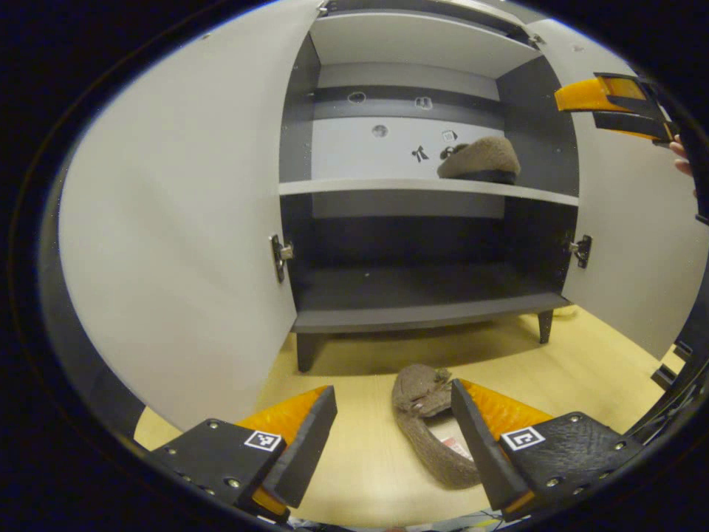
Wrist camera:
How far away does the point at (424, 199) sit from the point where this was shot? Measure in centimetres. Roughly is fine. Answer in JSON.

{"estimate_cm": 52}

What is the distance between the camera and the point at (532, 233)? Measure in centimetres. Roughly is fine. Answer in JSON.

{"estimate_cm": 40}

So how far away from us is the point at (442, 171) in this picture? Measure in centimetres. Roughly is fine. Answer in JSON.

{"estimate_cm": 37}

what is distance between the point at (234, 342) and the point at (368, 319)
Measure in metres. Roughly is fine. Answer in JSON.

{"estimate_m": 0.18}

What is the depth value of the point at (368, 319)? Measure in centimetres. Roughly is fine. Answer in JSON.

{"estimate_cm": 30}

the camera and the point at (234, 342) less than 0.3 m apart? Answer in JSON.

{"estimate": true}

